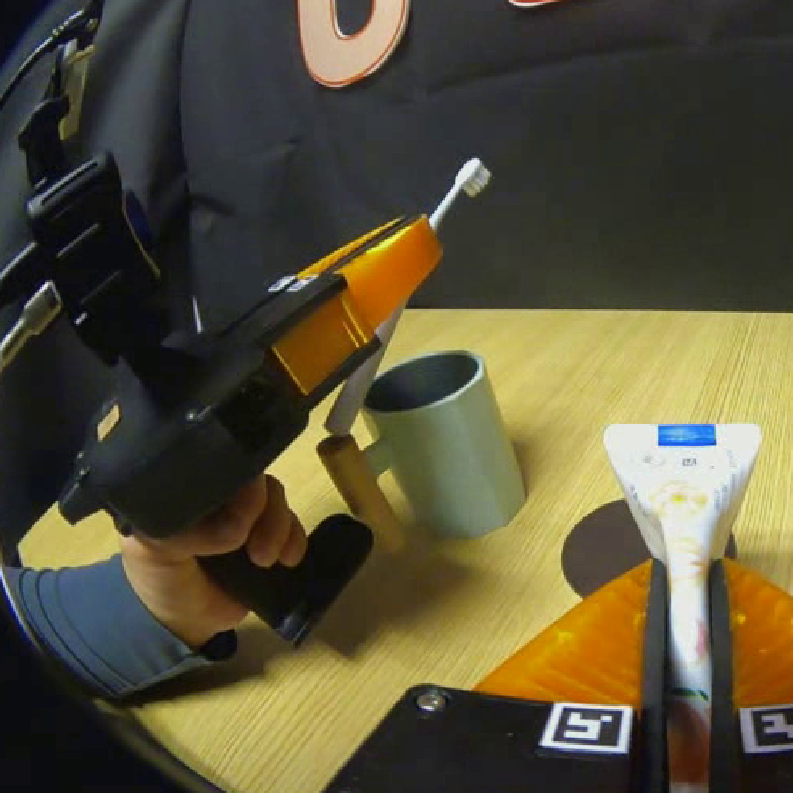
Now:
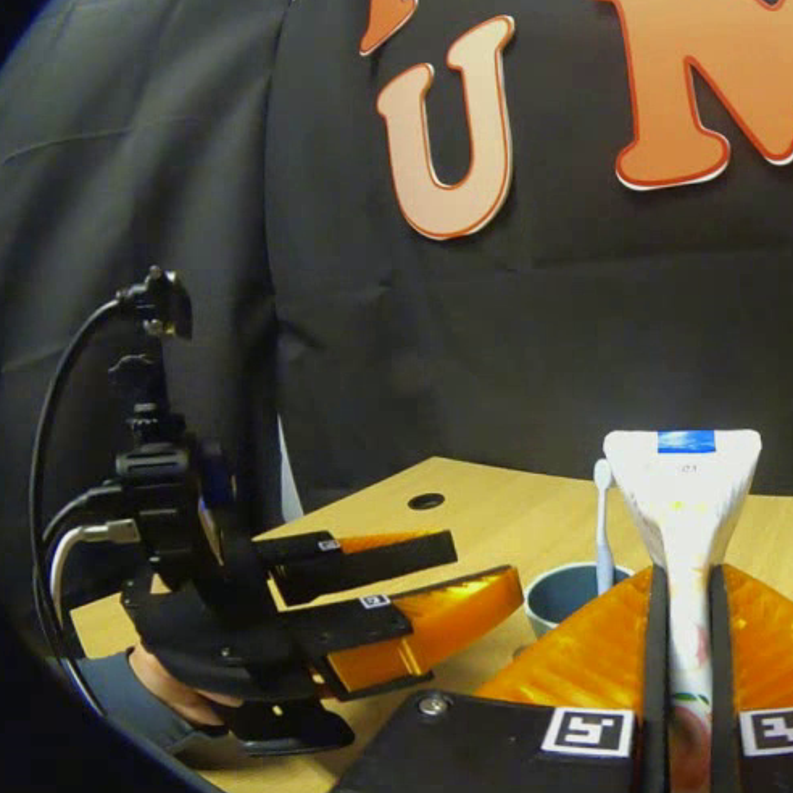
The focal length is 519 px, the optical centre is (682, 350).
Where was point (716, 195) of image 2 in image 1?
[603, 6]
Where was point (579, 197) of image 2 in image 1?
[470, 22]
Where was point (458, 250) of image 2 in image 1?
[357, 93]
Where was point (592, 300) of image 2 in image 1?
[483, 121]
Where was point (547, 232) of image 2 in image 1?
[441, 63]
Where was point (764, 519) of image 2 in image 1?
[659, 331]
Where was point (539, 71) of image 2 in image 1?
out of view
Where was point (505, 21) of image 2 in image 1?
out of view
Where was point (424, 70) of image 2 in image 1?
out of view
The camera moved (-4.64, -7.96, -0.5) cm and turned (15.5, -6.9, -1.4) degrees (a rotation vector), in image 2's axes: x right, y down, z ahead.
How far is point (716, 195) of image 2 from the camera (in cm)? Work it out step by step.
Same point in image 1: (603, 6)
Lens distortion: too large to triangulate
Estimated depth ≈ 46.0 cm
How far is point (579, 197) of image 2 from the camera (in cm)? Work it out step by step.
Same point in image 1: (470, 22)
Lens distortion: too large to triangulate
Estimated depth ≈ 52.1 cm
